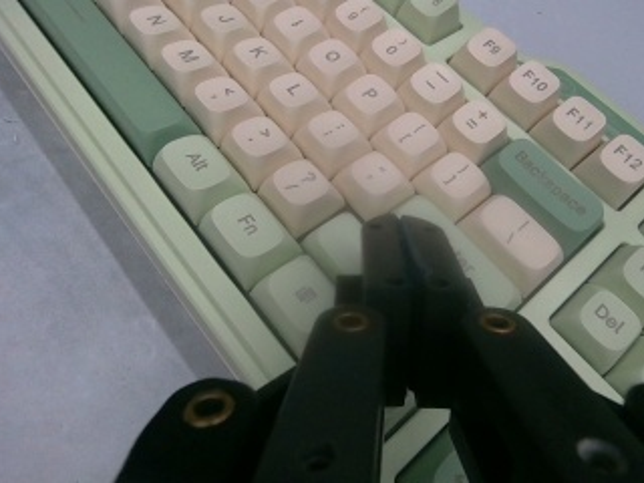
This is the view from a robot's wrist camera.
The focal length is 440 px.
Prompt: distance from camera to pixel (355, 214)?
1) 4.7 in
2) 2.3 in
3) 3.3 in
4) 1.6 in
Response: 1) 4.7 in

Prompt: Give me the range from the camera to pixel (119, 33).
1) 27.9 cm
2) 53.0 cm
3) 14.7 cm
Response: 3) 14.7 cm

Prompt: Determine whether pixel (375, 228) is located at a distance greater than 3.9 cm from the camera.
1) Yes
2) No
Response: 1) Yes

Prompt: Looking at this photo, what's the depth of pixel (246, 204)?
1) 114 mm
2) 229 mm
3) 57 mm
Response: 1) 114 mm

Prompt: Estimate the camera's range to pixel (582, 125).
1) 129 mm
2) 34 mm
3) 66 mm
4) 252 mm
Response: 1) 129 mm

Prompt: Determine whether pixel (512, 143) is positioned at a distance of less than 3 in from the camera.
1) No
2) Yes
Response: 1) No

